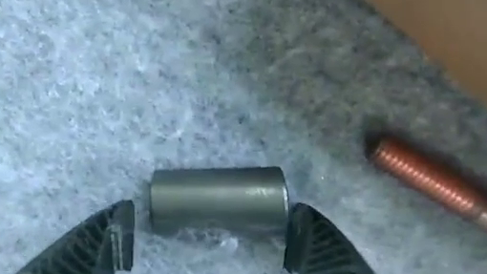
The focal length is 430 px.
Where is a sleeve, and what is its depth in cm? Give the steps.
Pixel: (218, 201)
Edges: (148, 202), (288, 202)
Span in pixels = 288 - 148 = 140 px
True span: about 3.6 cm
Depth = focal length * true span / span in pixels = 430 * 3.6 / 140 = 11.1 cm
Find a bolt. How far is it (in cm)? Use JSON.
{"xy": [428, 181], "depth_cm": 10.7}
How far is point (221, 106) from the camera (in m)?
0.119
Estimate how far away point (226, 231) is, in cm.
12.1
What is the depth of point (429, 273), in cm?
11.5
